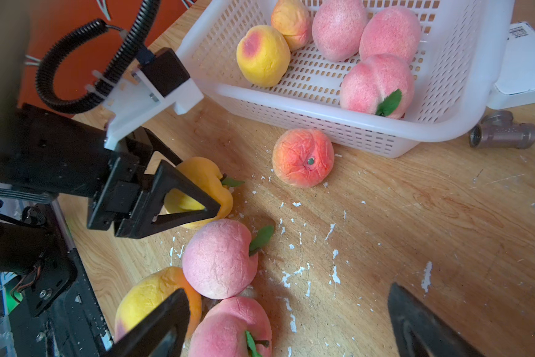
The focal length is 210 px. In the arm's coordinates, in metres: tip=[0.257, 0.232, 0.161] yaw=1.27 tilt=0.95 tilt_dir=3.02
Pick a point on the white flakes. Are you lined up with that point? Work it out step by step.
White flakes: pixel (334, 275)
Spot straight below the gripper: (322, 295)
Error right in the picture ~ 0.014 m
Error up in the picture ~ 0.018 m
Picture right, in the arm's axes = (cos(yaw), sin(yaw)) = (cos(1.27), sin(1.27)) = (0.296, 0.955)
Picture up, in the arm's axes = (-sin(yaw), cos(yaw)) = (-0.955, 0.296)
Move = error right * picture right + error up * picture up = 0.014 * (0.296, 0.955) + 0.018 * (-0.955, 0.296) = (-0.013, 0.019) m
New position = tip + move = (0.257, 0.232) + (-0.013, 0.019) = (0.244, 0.251) m
Distance to move = sqrt((-0.013)**2 + 0.019**2) = 0.023 m
Lined up (within 0.02 m)? 0.023 >= 0.02, so no
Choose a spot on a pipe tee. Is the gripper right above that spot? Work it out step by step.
Pipe tee: pixel (504, 131)
Spot straight below the gripper: (322, 295)
Error right in the picture ~ 0.205 m
Error up in the picture ~ 0.146 m
Picture right, in the arm's axes = (cos(yaw), sin(yaw)) = (cos(1.27), sin(1.27)) = (0.296, 0.955)
Picture up, in the arm's axes = (-sin(yaw), cos(yaw)) = (-0.955, 0.296)
Move = error right * picture right + error up * picture up = 0.205 * (0.296, 0.955) + 0.146 * (-0.955, 0.296) = (-0.079, 0.239) m
New position = tip + move = (0.257, 0.232) + (-0.079, 0.239) = (0.178, 0.471) m
Distance to move = sqrt((-0.079)**2 + 0.239**2) = 0.252 m
Lined up (within 0.02 m)? 0.252 >= 0.02, so no
